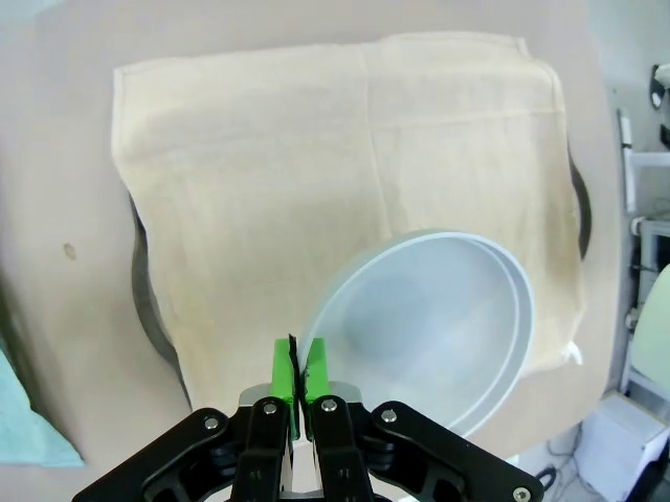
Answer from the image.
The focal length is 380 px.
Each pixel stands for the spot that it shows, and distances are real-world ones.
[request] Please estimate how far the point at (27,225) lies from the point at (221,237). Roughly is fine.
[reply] 19 centimeters.
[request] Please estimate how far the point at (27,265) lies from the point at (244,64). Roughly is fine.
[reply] 27 centimeters.
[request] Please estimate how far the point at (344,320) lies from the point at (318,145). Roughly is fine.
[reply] 18 centimeters.
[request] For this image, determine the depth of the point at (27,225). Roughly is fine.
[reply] 27 centimeters.
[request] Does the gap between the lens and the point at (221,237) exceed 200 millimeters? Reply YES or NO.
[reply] YES.
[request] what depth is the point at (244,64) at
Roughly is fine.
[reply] 28 centimeters.
